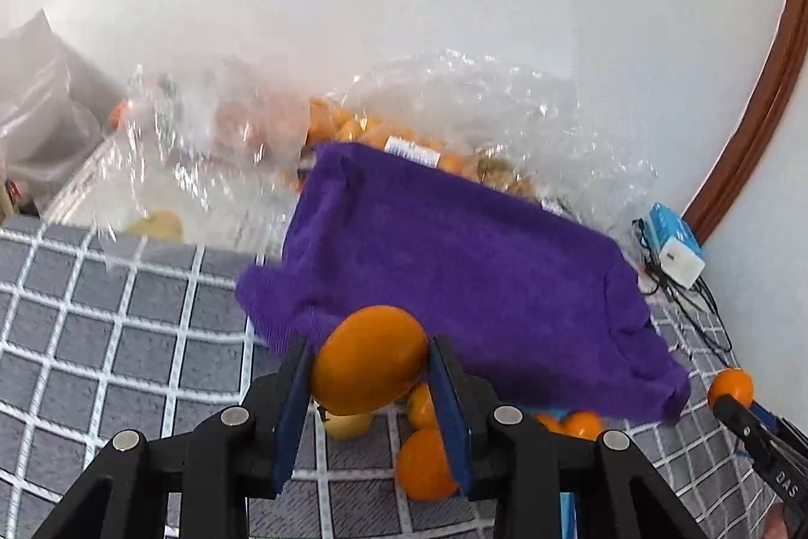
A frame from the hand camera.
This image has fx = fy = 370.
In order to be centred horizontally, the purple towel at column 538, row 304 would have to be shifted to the left.
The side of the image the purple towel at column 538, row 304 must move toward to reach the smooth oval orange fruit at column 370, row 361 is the left.
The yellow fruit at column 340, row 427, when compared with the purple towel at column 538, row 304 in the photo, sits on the left.
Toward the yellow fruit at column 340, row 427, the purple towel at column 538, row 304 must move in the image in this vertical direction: down.
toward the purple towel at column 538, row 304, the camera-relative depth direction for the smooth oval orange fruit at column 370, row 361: farther
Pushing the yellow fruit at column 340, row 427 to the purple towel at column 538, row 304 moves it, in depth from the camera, farther
